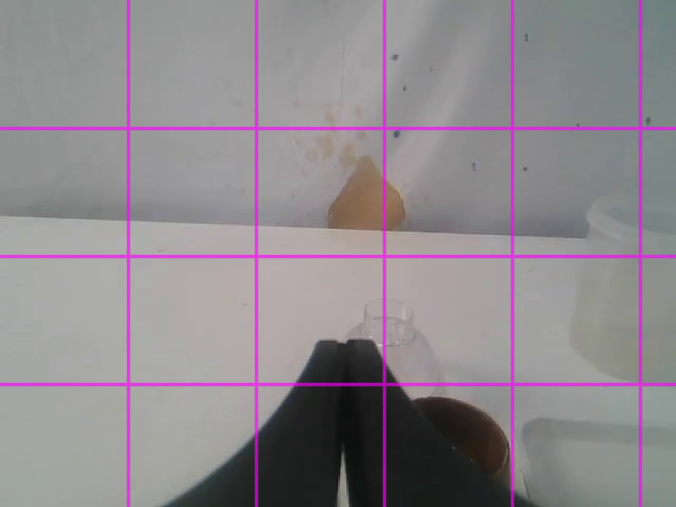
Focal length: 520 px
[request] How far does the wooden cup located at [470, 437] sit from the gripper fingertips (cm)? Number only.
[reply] 21.8
